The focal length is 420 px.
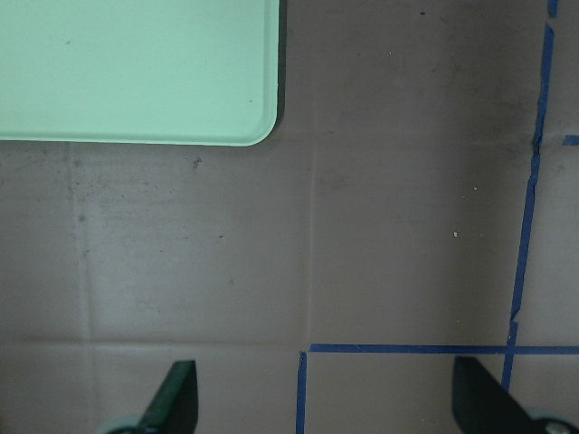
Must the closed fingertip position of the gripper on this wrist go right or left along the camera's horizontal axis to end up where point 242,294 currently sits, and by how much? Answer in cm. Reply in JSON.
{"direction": "left", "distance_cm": 6.5}

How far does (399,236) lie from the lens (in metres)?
0.451

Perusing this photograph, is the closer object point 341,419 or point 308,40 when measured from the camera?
point 308,40

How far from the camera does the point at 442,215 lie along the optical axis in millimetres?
447

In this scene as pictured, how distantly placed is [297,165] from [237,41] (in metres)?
0.134

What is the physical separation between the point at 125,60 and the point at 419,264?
1.209 ft

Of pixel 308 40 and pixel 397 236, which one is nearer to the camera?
pixel 308 40

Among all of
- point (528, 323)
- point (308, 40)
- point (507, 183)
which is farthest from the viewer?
point (528, 323)

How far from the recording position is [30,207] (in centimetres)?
43.9

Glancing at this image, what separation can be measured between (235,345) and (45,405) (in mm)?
233

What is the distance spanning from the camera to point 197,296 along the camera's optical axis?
0.461m

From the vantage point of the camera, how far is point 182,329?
468 mm

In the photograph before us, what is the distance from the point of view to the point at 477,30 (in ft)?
1.350

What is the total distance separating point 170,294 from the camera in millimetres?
460

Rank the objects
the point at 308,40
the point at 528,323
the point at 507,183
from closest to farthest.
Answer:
the point at 308,40 < the point at 507,183 < the point at 528,323

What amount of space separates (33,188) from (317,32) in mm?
332

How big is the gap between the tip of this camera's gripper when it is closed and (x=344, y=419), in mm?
381

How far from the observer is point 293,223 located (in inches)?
17.59

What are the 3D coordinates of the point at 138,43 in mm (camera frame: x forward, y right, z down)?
(408, -148, -170)

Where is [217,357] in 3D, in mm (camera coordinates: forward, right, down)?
(475, -83, 157)

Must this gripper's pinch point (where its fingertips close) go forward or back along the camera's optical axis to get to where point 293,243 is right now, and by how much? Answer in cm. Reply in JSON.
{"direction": "forward", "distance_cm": 29.0}

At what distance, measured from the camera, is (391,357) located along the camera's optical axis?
0.479 meters

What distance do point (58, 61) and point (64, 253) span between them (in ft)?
0.642

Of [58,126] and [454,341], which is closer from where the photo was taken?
[58,126]

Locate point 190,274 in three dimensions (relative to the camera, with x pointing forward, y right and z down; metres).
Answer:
(0.456, -0.109, 0.061)

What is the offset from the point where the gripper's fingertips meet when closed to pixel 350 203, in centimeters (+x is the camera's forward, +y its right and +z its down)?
(28.3, 5.1, -7.3)

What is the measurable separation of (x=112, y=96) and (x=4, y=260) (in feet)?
0.703
